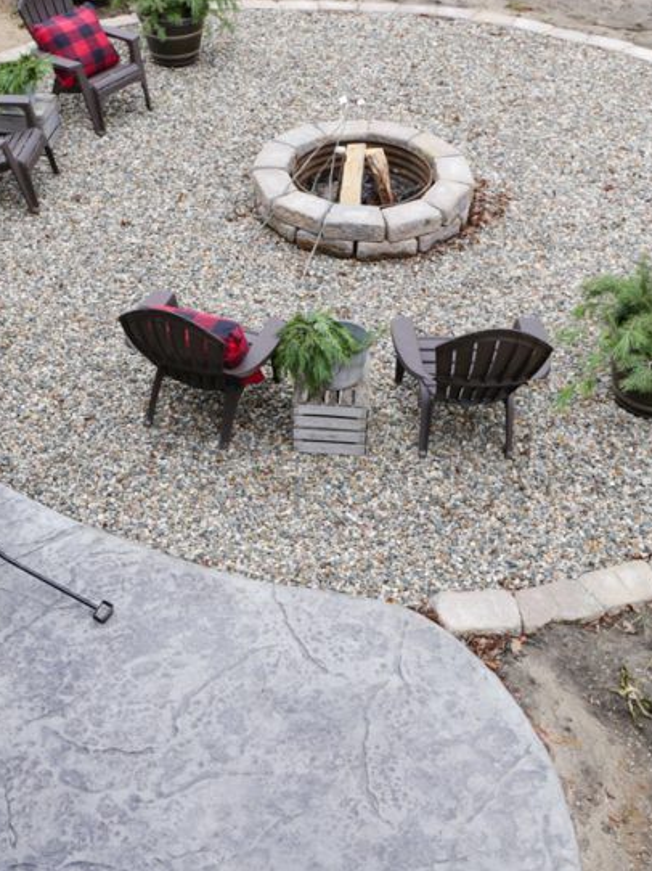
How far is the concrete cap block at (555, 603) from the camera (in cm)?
410.9
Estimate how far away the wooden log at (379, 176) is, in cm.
647.3
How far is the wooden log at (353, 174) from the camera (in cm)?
636.7
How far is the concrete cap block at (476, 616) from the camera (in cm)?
407.8
